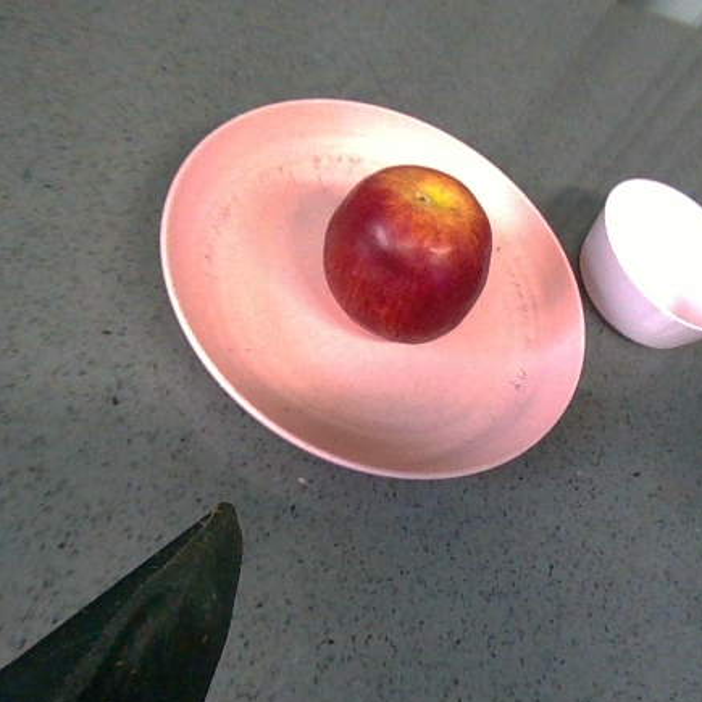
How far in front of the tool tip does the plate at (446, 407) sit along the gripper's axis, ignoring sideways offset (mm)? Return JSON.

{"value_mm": 199}

